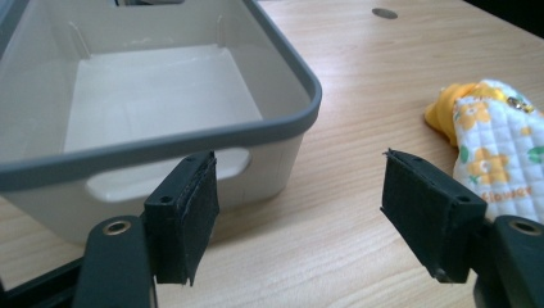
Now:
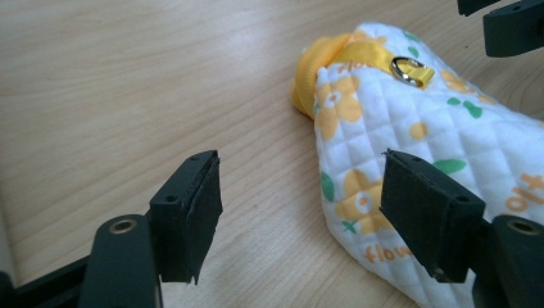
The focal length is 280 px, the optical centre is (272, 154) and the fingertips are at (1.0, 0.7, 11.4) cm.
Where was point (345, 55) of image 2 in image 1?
[475, 93]
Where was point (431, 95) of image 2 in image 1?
[533, 116]
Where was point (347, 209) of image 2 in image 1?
[474, 168]
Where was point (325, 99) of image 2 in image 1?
[465, 111]
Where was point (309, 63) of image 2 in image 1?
[450, 94]
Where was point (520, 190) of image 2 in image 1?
out of view
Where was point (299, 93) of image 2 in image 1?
[439, 111]
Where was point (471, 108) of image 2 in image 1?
out of view
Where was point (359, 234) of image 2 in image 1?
[479, 184]
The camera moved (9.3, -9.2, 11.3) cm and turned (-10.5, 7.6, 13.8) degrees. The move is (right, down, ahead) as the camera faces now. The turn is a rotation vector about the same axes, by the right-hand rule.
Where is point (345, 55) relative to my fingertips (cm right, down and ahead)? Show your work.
Same point in image 1: (475, 93)
Lens distortion: small
With the camera's turn undone = (475, 93) rotated by (10.5, -7.6, -13.8) degrees = (410, 1)
Shift in x = 410 − 345 = 65 px
Pixels from centre = 410 − 272 = 138 px
Depth = (focal length × move right − pixels from centre × move ahead) / shift = (280 × 9.3 − 138 × 11.3) / 65 = (2604 − 1559.4) / 65 = 1044.6 / 65 = 16.1 cm
Right of the camera = (x − centre x) × depth / focal length = (345 − 272) × 16.1 / 280 = 4.2 cm
Down from the camera = (y − centre y) × depth / focal length = (55 − 154) × 16.1 / 280 = -5.7 cm
From the fingertips = (right, down, depth) − fingertips = (4.2, -5.7, 16.1) − (1.0, 0.7, 11.4) = (3.2, -6.4, 4.7) cm
Between the fingers? no
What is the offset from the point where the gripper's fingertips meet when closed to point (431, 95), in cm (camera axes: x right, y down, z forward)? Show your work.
Same point in image 1: (533, 116)
Lens distortion: small
With the camera's turn undone = (533, 116) rotated by (10.5, -7.6, -13.8) degrees = (463, 14)
Shift in y = 14 − 95 = -81 px
Pixels from centre = 14 − 154 = -140 px
Depth = (focal length × move down − pixels from centre × move ahead) / shift = (280 × (-9.2) − (-140) × 11.3) / (-81) = (-2576 − (-1582)) / (-81) = -994 / (-81) = 12.3 cm
Right of the camera = (x − centre x) × depth / focal length = (431 − 272) × 12.3 / 280 = 7.0 cm
Down from the camera = (y − centre y) × depth / focal length = (95 − 154) × 12.3 / 280 = -2.6 cm
From the fingertips = (right, down, depth) − fingertips = (7.0, -2.6, 12.3) − (1.0, 0.7, 11.4) = (6.0, -3.3, 0.9) cm
Between the fingers? no
